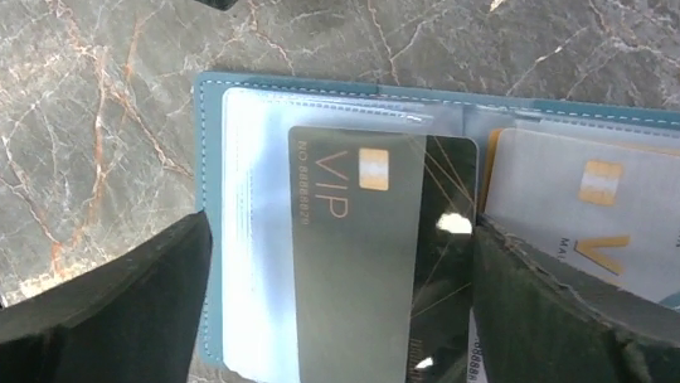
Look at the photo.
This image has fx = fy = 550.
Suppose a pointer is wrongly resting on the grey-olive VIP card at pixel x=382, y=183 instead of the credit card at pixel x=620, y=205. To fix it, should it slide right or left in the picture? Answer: right
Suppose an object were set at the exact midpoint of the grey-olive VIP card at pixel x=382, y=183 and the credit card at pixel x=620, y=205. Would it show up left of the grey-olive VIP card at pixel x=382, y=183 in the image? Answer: no
